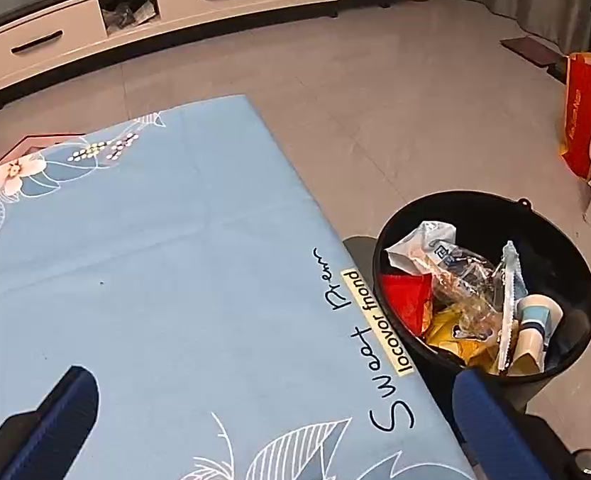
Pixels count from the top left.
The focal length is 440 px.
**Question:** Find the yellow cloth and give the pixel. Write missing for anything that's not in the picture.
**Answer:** missing

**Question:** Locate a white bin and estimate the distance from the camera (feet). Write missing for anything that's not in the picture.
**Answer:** missing

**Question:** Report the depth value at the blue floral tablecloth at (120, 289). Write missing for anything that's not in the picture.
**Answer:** It's roughly 1.2 ft from the lens.

